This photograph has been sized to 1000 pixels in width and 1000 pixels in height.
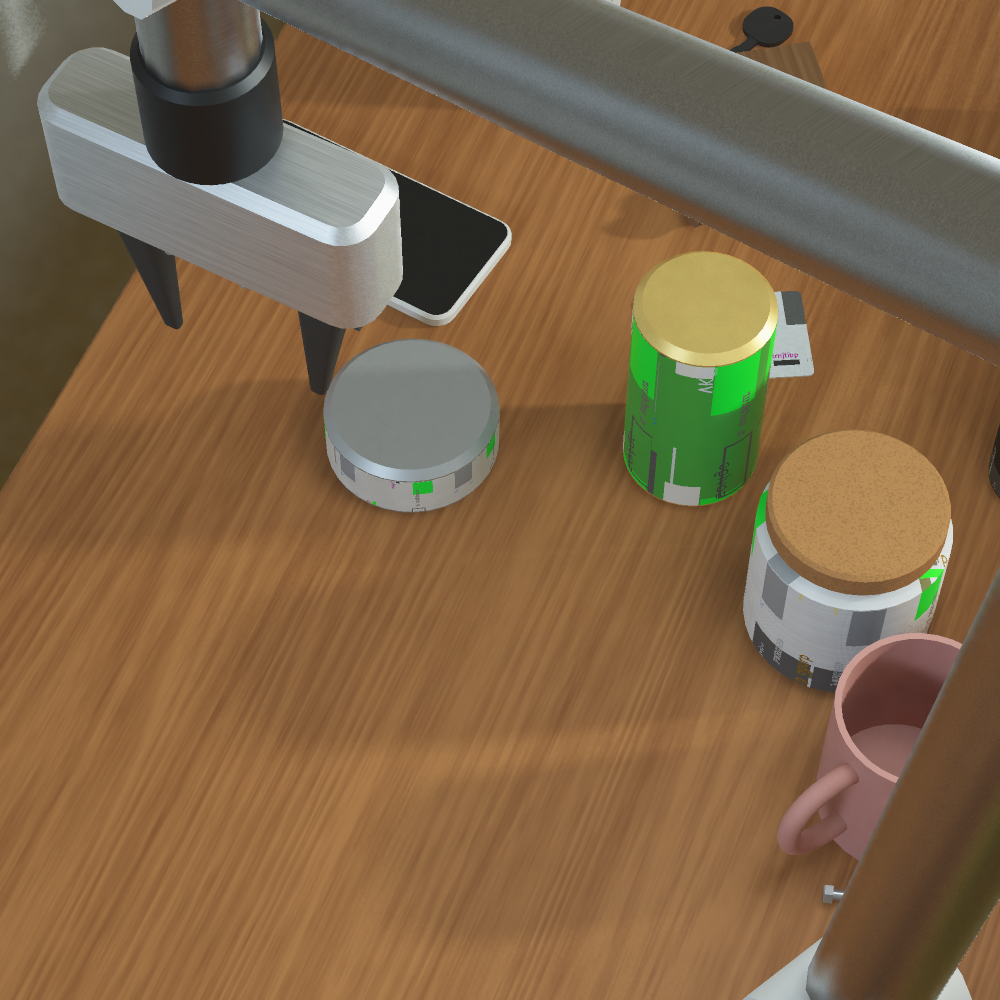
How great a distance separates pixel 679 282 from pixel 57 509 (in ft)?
1.06

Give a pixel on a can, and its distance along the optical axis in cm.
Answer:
[698,377], 117.8 cm

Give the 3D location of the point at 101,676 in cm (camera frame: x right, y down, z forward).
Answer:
(-18.6, 8.2, 121.8)

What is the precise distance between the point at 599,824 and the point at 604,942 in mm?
57

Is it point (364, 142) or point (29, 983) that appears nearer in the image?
point (29, 983)

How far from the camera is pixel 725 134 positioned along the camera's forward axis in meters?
0.63

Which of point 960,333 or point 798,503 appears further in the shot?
point 798,503

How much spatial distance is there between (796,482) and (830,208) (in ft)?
1.84

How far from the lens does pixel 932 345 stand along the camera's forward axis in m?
1.32

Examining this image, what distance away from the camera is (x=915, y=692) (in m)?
1.17

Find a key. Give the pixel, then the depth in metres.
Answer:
(765, 29), 1.441 metres

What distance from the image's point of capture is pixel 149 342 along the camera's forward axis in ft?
4.35

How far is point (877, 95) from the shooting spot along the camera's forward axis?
1.42 meters

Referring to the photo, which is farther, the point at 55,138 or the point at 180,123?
the point at 55,138

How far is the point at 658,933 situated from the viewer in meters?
1.15

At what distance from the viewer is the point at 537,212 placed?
137.3 centimetres

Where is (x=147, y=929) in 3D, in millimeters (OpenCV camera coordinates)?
(-155, 188, 1147)

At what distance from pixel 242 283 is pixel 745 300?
286mm

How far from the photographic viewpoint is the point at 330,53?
1.44 m
